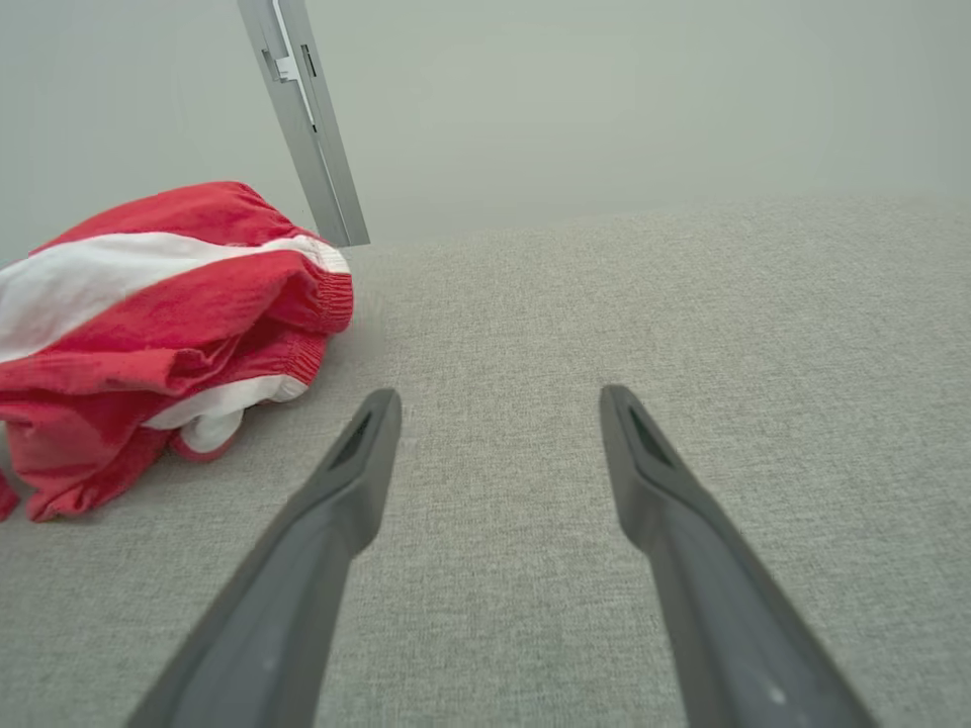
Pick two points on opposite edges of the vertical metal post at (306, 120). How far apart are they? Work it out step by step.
Real size ≈ 7.5 cm
Opposite edges: (281, 128), (334, 112)
Size in pixels = √((334 − 281)² + (128 − 112)²) = 55 px
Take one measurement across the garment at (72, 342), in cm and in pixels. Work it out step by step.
Real size ≈ 10.3 cm
Opposite edges: (34, 250), (131, 484)
Size in pixels = √((131 − 34)² + (484 − 250)²) = 253 px
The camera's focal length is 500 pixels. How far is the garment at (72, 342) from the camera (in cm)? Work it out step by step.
Distance = focal length × real size ÷ size in pixels = 500 × 10.3 ÷ 253 = 20.4 cm
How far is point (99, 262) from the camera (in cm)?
18.7
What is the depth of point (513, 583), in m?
0.168
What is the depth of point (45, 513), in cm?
20.8
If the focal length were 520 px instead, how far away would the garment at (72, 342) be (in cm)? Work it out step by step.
Distance = focal length × real size ÷ size in pixels = 520 × 10.3 ÷ 253 = 21.2 cm
